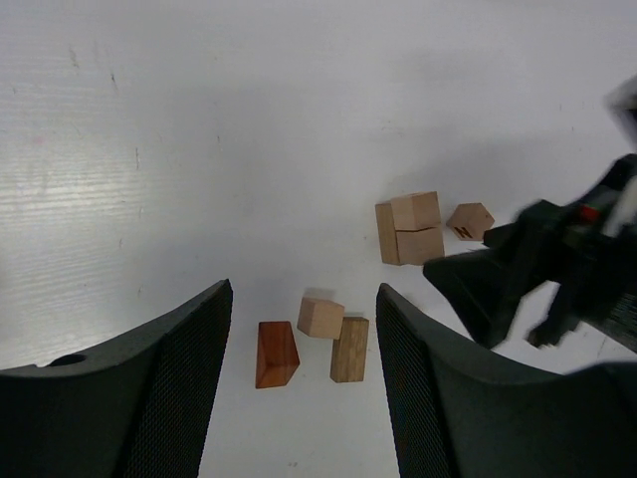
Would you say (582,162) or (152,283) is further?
(582,162)

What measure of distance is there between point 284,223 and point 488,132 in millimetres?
268

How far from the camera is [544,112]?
482 millimetres

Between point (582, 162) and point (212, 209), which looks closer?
point (212, 209)

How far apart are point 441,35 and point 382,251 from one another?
24.1 cm

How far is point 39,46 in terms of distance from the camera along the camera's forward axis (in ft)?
0.89

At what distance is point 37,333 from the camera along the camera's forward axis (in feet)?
0.90

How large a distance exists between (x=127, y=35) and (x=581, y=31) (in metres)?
0.55

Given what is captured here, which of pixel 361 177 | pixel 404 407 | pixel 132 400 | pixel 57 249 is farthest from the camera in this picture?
pixel 361 177

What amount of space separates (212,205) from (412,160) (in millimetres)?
209

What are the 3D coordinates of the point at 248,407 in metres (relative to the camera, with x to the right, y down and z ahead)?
(-0.061, 0.147, 0.342)

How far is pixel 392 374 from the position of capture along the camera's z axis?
0.376 feet

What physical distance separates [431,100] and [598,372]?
419 mm

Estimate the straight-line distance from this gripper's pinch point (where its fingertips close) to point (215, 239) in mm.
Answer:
194

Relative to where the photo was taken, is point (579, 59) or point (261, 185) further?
point (579, 59)

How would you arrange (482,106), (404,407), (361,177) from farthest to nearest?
(482,106) > (361,177) > (404,407)

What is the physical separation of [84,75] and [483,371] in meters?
0.33

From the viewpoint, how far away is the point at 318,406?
1.214ft

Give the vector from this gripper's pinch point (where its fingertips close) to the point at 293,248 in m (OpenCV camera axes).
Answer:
(-0.016, -0.011, 0.204)

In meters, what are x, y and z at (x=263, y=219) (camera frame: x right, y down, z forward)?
(-0.047, -0.019, 0.341)

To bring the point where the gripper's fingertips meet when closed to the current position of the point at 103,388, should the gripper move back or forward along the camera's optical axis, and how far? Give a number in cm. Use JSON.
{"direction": "back", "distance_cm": 8.7}

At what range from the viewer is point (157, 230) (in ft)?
1.00

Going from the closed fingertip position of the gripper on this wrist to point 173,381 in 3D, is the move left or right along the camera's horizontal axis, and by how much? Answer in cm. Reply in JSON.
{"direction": "left", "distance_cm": 2.8}

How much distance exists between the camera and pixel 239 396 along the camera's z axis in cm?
33.8

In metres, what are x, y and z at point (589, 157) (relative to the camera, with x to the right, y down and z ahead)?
(0.369, -0.113, 0.521)

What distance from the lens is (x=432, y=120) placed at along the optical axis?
412mm

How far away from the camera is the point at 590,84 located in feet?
1.69
